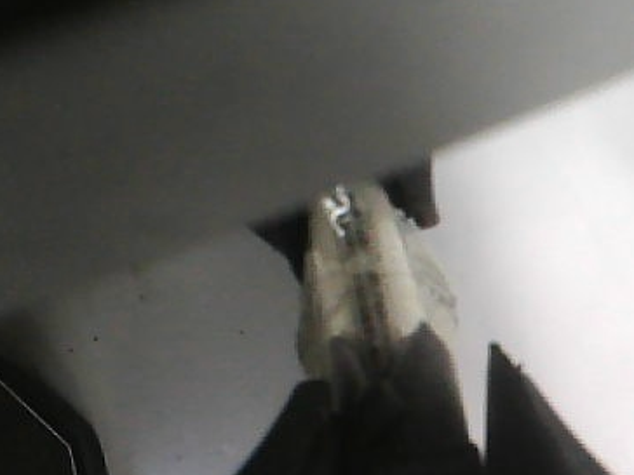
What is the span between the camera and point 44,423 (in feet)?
2.95

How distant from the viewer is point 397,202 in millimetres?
147

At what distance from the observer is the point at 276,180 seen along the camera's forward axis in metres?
0.09

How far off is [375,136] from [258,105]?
0.88 inches

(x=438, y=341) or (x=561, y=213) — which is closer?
(x=438, y=341)

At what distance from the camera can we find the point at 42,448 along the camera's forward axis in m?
0.88

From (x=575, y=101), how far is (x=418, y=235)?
0.19 metres

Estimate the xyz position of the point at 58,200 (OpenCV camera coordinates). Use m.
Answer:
(-0.022, -0.003, 0.078)

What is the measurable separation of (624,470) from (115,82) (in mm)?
275

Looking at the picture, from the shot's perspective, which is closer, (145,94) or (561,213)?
(145,94)

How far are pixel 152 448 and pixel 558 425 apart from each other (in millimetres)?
907

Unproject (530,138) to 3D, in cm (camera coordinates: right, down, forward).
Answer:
(8.0, -3.7, 31.3)

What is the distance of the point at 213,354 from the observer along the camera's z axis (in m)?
0.99

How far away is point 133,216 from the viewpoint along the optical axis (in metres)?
0.08

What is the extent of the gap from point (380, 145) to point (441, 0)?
0.093ft

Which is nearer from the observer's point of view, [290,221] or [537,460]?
[537,460]

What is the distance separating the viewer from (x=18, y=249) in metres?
0.09

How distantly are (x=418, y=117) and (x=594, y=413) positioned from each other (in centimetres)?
23.8

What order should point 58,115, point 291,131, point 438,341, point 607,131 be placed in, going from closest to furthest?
point 58,115 → point 291,131 → point 438,341 → point 607,131

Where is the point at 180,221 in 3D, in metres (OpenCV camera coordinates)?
(-0.014, -0.002, 0.089)

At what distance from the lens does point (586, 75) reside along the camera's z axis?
0.341 feet

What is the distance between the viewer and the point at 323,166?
105mm

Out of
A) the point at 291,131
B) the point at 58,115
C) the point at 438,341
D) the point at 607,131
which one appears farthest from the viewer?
the point at 607,131
